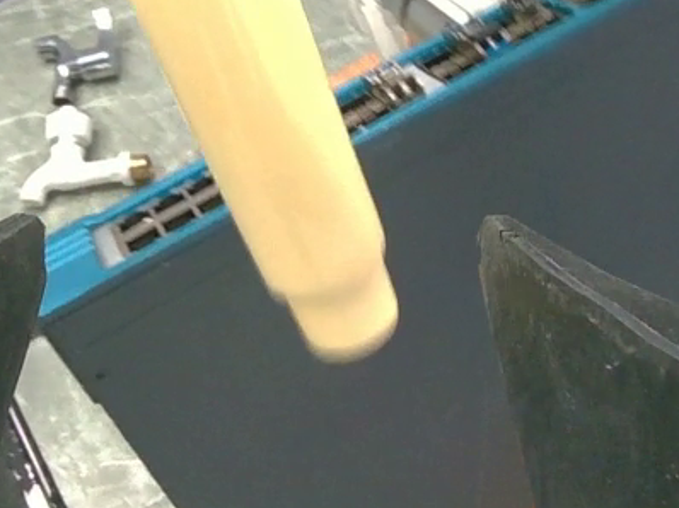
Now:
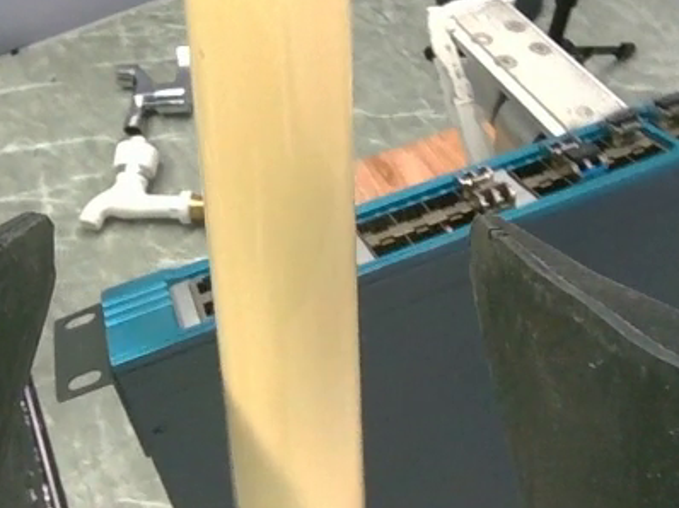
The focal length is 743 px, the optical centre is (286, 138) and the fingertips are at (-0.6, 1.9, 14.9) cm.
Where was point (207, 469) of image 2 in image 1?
[159, 408]
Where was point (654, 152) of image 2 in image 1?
[555, 22]
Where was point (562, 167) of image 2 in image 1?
[467, 51]
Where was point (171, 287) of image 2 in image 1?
[93, 232]
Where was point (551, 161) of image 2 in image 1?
[457, 47]
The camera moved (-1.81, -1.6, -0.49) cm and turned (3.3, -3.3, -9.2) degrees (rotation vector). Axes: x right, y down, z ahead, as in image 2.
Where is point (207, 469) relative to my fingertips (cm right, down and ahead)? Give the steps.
In image 1: (159, 408)
Lens distortion: small
Corrected for the turn = (159, 408) rotated by (-3.3, 3.3, 9.2) degrees = (155, 434)
Shift in x = 155 - 207 = -52 px
Pixels from centre = 155 - 286 = -131 px
Depth = (focal length · move right - pixels from centre · move ahead) / shift = (743 · (-1.81) - (-131) · (-0.49)) / (-52) = (-1344.83 - 64.19) / (-52) = -1409.02 / (-52) = 27.1 cm
Right of the camera = (x - centre x) · depth / focal length = (207 - 286) · 27.1 / 743 = -2.9 cm
Down from the camera = (y - centre y) · depth / focal length = (469 - 138) · 27.1 / 743 = 12.1 cm
From the fingertips = (right, down, depth) - fingertips = (-2.9, 12.1, 27.1) - (-0.6, 1.9, 14.9) = (-2.3, 10.2, 12.2) cm
Between the fingers? no
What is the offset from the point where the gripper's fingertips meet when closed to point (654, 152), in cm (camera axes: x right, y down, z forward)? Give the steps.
In image 1: (555, 22)
Lens distortion: small
Corrected for the turn = (555, 22) rotated by (-3.3, 3.3, 9.2) degrees = (615, 112)
Shift in y = 112 - 152 = -40 px
Pixels from centre = 112 - 138 = -26 px
Depth = (focal length · move down - pixels from centre · move ahead) / shift = (743 · (-1.6) - (-26) · (-0.49)) / (-40) = (-1188.8 - 12.74) / (-40) = -1201.54 / (-40) = 30.0 cm
Right of the camera = (x - centre x) · depth / focal length = (654 - 286) · 30.0 / 743 = 14.9 cm
Down from the camera = (y - centre y) · depth / focal length = (152 - 138) · 30.0 / 743 = 0.6 cm
From the fingertips = (right, down, depth) - fingertips = (14.9, 0.6, 30.0) - (-0.6, 1.9, 14.9) = (15.5, -1.3, 15.1) cm
Between the fingers? no
